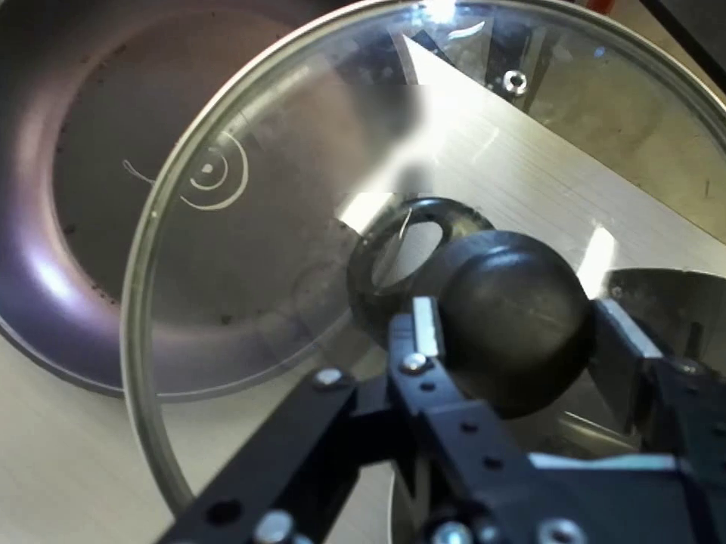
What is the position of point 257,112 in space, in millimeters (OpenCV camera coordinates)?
(-39, -61, 214)

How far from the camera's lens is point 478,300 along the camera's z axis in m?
0.151

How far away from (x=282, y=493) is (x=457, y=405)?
0.113 feet

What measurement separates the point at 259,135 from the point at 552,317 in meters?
0.130

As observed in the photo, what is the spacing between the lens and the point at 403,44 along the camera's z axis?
21.3cm

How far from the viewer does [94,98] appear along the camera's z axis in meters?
0.424

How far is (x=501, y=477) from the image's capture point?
83 millimetres

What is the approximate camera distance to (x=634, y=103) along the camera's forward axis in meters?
0.212

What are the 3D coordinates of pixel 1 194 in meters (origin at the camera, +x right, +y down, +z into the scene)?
(-0.247, -0.053, 0.405)

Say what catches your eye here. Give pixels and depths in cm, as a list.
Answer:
- black knob [515, 326]: 14.8 cm

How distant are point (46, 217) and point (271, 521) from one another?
407 mm

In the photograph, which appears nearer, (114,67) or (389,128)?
(389,128)

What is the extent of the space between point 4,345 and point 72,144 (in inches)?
6.02

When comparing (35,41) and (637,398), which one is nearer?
(637,398)

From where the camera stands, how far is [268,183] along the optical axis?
0.714 feet

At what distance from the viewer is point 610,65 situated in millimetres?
209

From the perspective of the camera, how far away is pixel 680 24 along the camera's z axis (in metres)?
0.324

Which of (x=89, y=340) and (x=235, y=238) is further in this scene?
(x=89, y=340)
